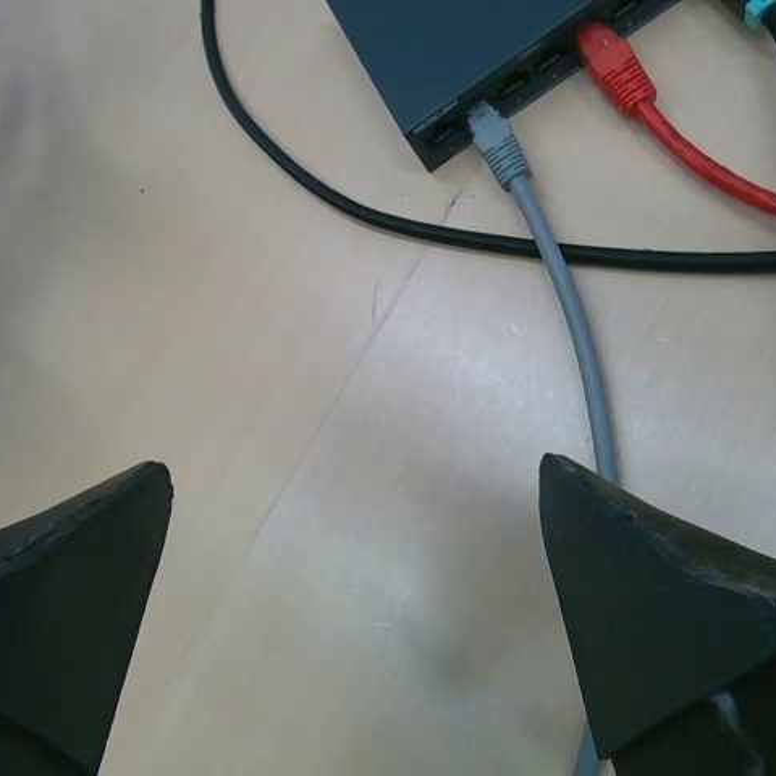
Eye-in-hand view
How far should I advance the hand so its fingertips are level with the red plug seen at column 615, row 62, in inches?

5.4 in

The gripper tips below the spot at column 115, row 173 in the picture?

yes

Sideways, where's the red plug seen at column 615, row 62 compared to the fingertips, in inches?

right 3.4 in

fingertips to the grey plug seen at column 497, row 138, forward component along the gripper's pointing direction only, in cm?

13.0 cm

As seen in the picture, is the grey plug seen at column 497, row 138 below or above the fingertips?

above

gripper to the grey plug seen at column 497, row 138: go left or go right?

right

